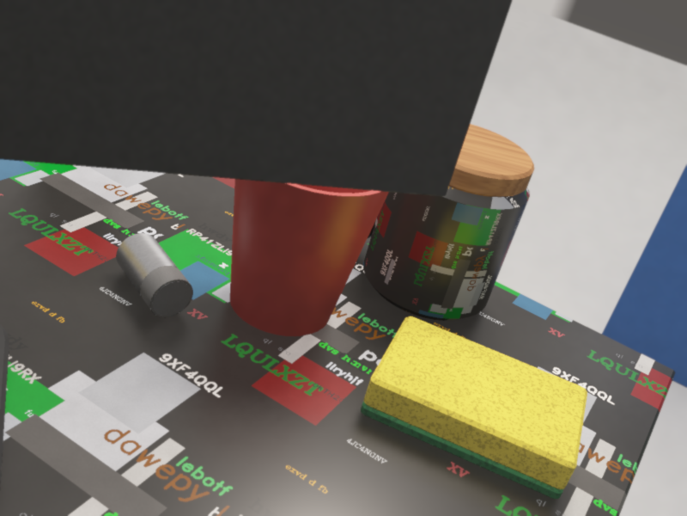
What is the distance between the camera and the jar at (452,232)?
48.9 centimetres.

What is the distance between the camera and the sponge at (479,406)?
42.3 centimetres.

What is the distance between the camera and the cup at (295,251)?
43.6 centimetres.

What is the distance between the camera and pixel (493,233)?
49.4 centimetres.

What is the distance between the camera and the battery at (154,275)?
45.4 centimetres.

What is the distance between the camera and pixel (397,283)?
51.7 centimetres.

